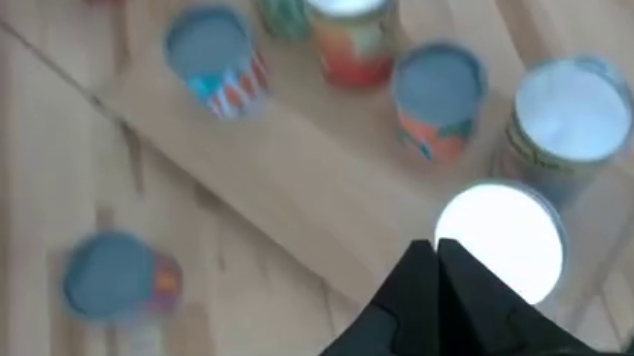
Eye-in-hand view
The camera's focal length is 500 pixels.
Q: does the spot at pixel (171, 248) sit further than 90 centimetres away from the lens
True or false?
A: false
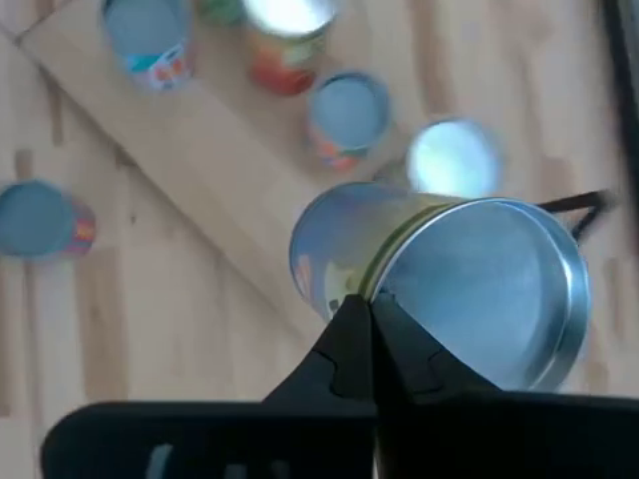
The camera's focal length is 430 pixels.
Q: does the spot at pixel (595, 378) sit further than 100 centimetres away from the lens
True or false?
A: false
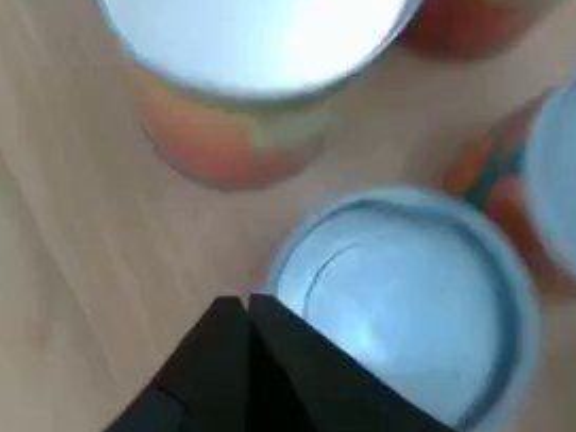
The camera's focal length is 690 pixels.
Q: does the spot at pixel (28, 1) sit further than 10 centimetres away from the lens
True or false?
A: true
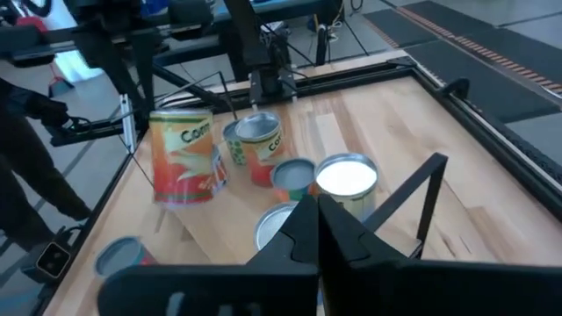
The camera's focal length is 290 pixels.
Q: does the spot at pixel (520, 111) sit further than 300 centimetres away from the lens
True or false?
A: false
